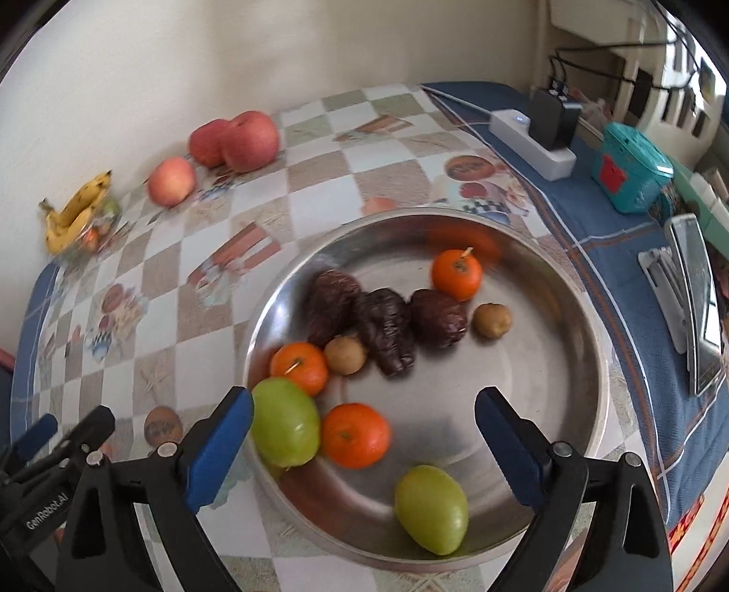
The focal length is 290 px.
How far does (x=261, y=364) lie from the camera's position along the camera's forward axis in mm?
171

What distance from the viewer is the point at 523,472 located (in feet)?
0.207

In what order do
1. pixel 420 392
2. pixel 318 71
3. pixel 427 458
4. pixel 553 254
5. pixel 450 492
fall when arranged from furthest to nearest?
pixel 318 71, pixel 553 254, pixel 420 392, pixel 427 458, pixel 450 492

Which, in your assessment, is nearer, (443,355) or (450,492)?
(450,492)

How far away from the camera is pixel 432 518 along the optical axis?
10.5cm

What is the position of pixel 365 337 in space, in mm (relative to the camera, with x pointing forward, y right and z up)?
(167, 0, -25)

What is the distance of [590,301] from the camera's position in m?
0.174

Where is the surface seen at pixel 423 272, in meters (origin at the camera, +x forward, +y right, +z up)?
(0.209, 0.044, 0.017)

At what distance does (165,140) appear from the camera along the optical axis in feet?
1.171

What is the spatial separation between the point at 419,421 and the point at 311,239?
16.6 cm

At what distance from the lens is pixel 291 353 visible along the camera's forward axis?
16.6cm

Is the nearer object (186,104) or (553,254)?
(553,254)

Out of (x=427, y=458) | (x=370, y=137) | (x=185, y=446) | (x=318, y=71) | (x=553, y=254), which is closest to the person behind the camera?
(x=185, y=446)

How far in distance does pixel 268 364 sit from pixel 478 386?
13.6cm

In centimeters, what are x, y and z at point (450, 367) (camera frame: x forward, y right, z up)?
(17.5, 5.6, -4.6)

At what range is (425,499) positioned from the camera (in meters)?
0.113

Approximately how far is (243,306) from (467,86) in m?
0.490

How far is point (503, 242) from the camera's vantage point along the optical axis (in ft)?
0.596

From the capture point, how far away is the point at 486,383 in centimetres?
16.6

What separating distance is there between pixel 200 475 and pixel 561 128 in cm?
35.7

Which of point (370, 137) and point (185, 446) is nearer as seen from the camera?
point (185, 446)

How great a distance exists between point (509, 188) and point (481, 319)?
14.4 centimetres

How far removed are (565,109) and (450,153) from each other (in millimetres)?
135
